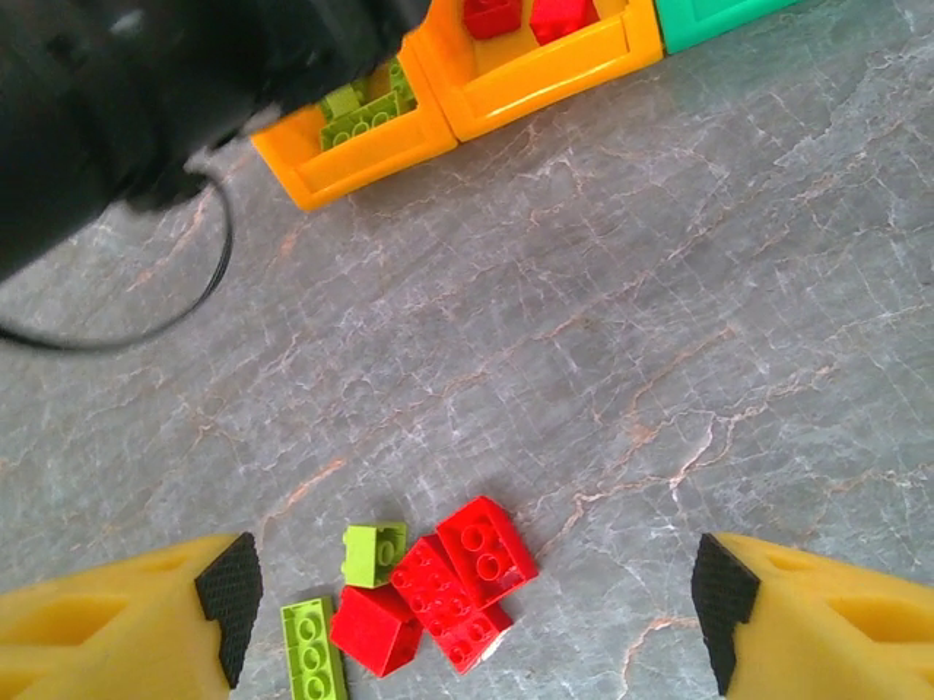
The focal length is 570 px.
Would the fingertips overshoot the level of the red lego at pixel (556, 22) were the gripper moved 200 mm forward along its axis? -> no
Relative to the red block at pixel (374, 627), tell me if the red lego at pixel (556, 22) is right or left in the image. -> right
For avoiding the orange bin at pixel (493, 80), which lateral direction is correct for the gripper? -> left
With respect to the image's vertical axis, is the red lego at pixel (556, 22) displaced down or up from the red block at pixel (374, 627)? -> up
Toward the orange bin at pixel (493, 80), does the red block at pixel (374, 627) need to move up or down in the image? -> up
